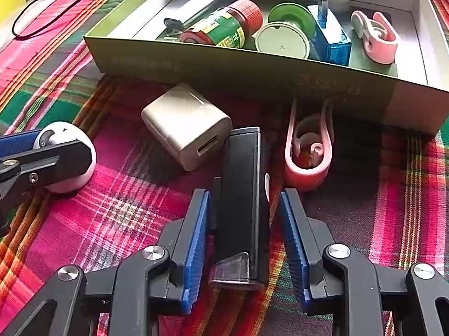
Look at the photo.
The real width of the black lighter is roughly 21 mm.
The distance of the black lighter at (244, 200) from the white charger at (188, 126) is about 51 mm.
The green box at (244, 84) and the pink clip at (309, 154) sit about 57 mm from each other.
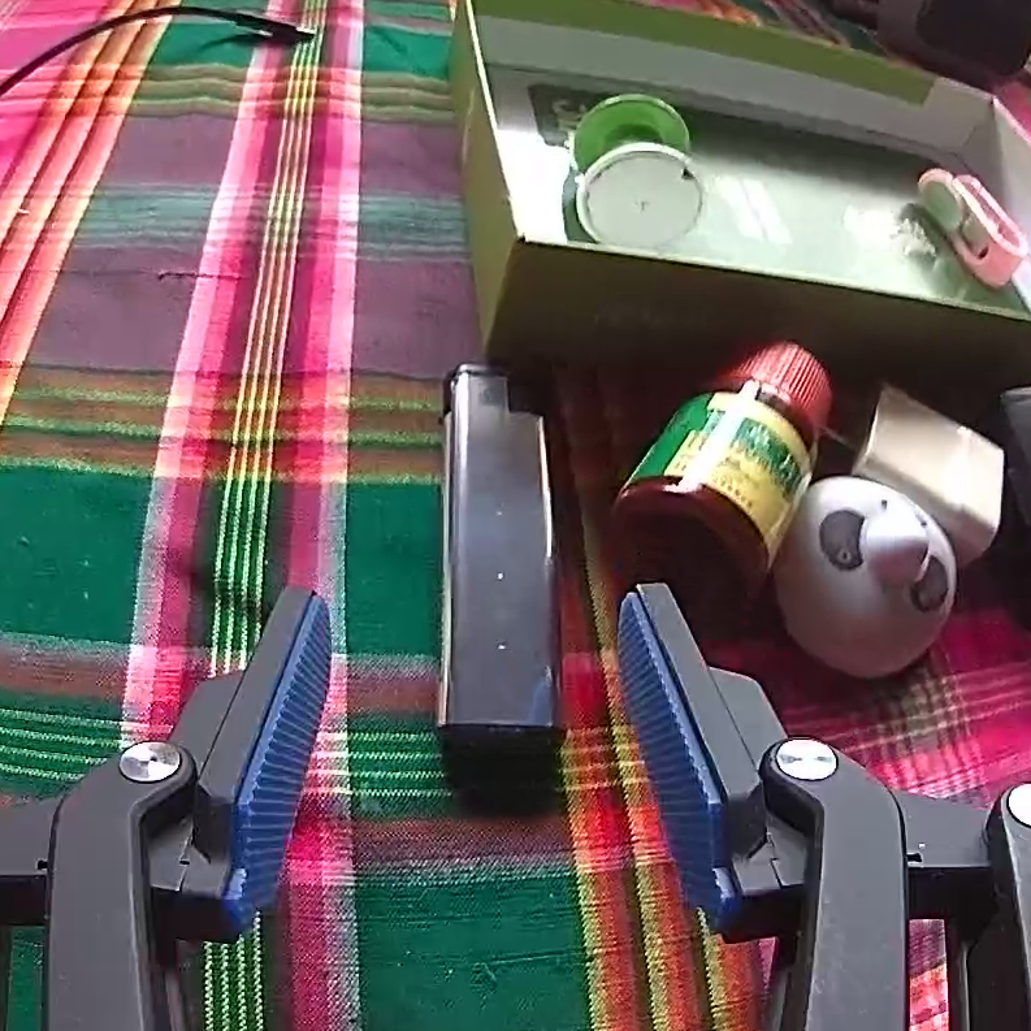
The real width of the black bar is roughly 20 mm.
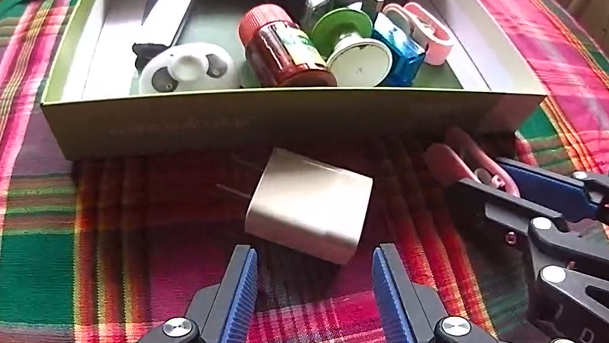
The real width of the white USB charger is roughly 40 mm.
